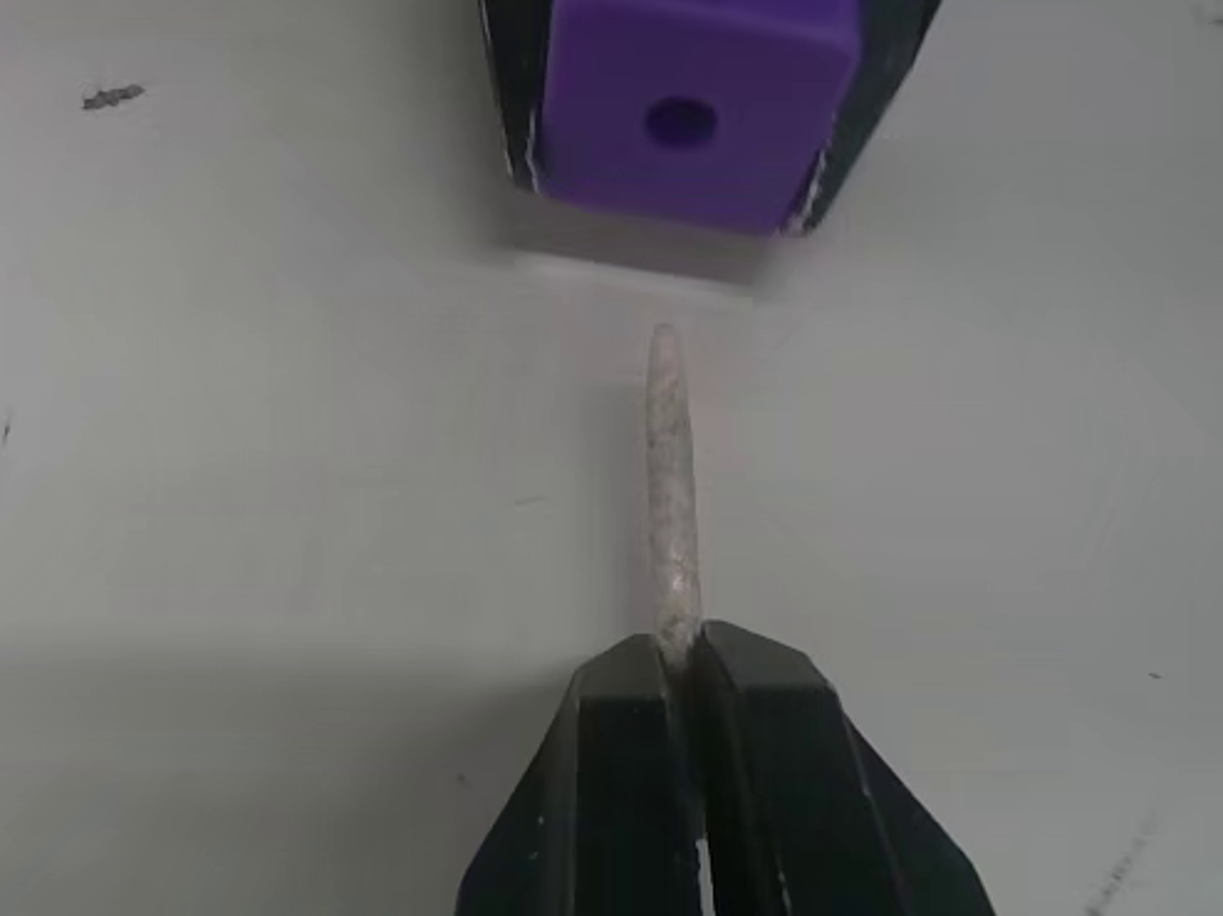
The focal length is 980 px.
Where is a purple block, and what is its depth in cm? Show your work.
Pixel: (682, 107)
Endpoints: (543, 106), (838, 106)
Size in the image = 838 − 543 = 295 px
Real size ≈ 3.0 cm
Distance = focal length × real size ÷ size in the image = 980 × 3.0 ÷ 295 = 10.0 cm
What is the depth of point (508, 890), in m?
0.07
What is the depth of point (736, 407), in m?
0.12
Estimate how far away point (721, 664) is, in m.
0.08
